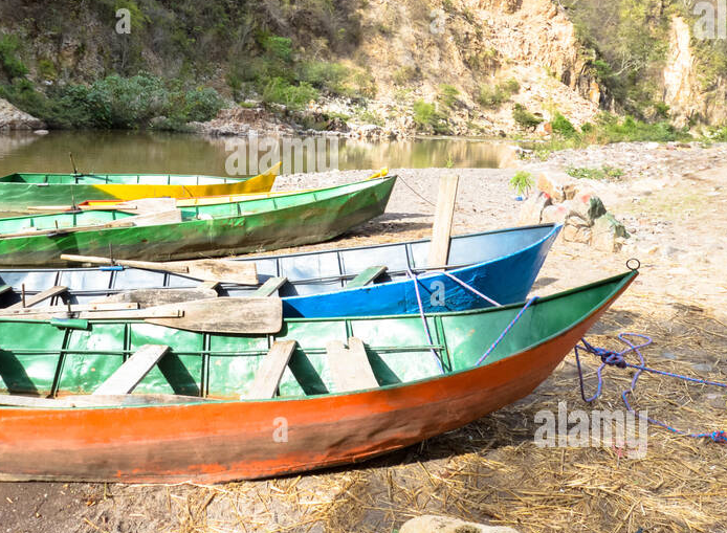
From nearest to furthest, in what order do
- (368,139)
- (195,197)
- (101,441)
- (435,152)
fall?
1. (101,441)
2. (195,197)
3. (435,152)
4. (368,139)

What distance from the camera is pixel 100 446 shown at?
3787 mm

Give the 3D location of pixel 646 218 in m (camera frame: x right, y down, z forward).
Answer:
(4.79, -0.89, 11.74)

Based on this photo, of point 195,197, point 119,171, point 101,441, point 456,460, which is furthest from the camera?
point 119,171

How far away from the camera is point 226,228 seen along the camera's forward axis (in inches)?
367

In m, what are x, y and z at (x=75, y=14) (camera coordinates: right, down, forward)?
(-13.85, -12.14, 28.30)

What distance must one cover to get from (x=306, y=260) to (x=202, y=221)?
8.77 feet

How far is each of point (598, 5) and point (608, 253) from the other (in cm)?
4472

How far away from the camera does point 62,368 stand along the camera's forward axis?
473 centimetres

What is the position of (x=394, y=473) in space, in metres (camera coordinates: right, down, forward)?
(0.17, 1.31, 4.32)

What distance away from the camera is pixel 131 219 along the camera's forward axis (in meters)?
9.20

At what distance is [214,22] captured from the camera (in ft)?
115

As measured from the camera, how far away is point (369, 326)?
5.04 m

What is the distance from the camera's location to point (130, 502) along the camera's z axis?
3.92 m

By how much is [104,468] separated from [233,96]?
31.7 m

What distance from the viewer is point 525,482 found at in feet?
14.2

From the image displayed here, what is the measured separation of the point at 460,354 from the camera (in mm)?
4842

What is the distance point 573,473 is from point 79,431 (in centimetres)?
309

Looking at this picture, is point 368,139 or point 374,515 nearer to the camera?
point 374,515

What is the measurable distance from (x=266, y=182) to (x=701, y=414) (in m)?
8.05

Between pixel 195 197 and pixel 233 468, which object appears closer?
pixel 233 468

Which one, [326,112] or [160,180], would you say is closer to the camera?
[160,180]

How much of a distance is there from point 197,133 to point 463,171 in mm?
14213
